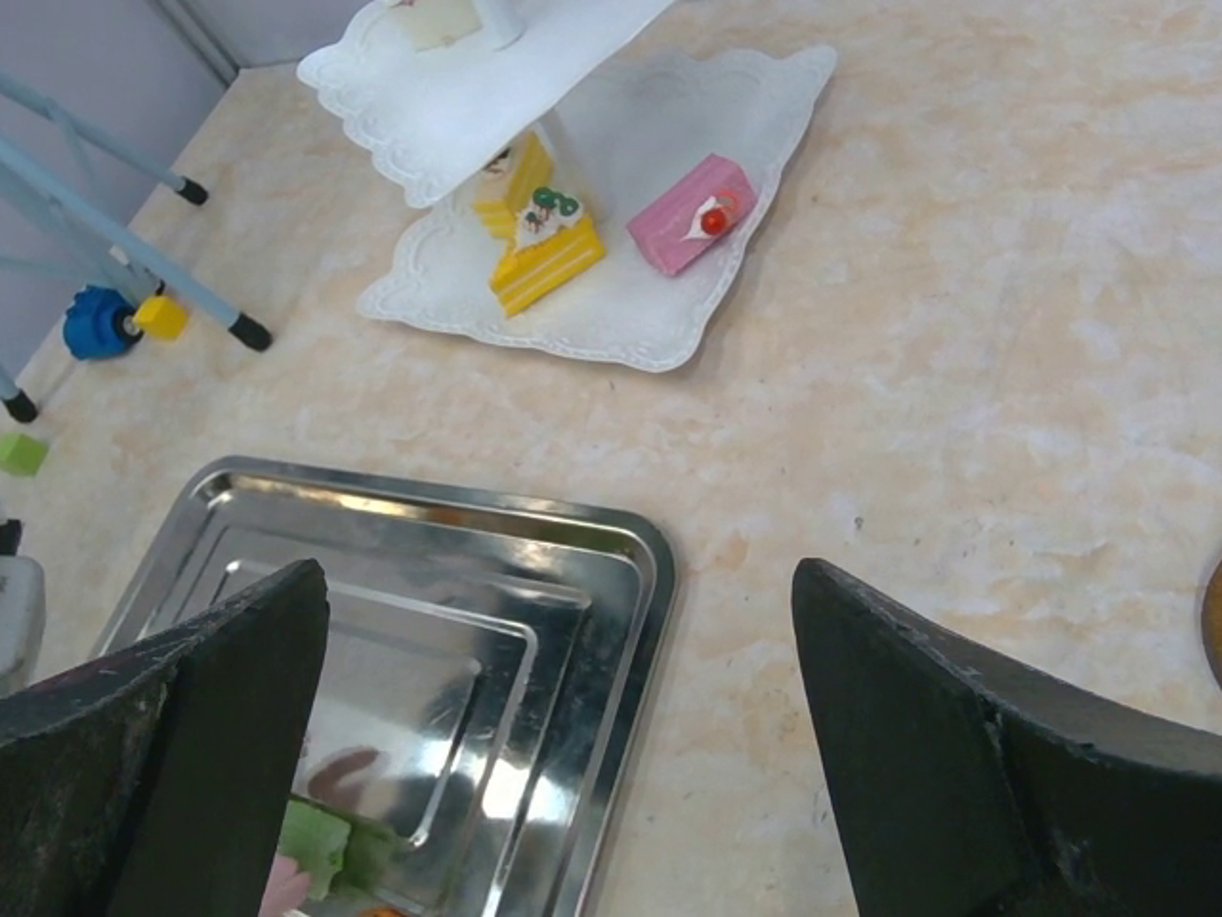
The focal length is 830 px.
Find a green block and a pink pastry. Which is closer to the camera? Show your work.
Green block: at (16, 457), depth ≈ 63.3 cm
Pink pastry: at (701, 209), depth ≈ 44.8 cm
Depths: 44.8 < 63.3
Closer: pink pastry
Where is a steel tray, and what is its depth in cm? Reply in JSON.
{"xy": [499, 593], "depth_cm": 41.6}
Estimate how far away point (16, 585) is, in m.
0.228
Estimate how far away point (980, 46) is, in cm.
48.1
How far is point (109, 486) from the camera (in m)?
0.591
